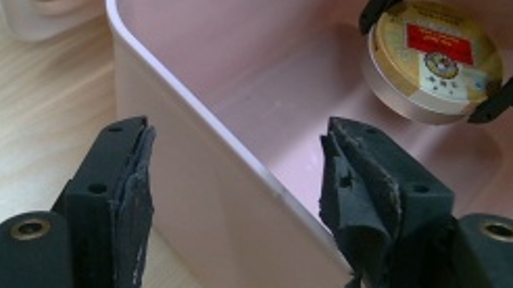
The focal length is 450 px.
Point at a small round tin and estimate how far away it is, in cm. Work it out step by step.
Location: (432, 65)
Endpoints: (382, 15), (474, 107)
Size in the image = sqrt((474 - 382)**2 + (107 - 15)**2) = 130 px
Physical size ~ 6.6 cm
Distance from the camera = focal length * physical size / size in the image = 450 * 6.6 / 130 = 22.8 cm
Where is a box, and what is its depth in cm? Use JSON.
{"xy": [234, 1], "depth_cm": 21.3}
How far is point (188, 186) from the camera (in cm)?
16.1
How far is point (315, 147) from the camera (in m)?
0.268
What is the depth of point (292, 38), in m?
0.296
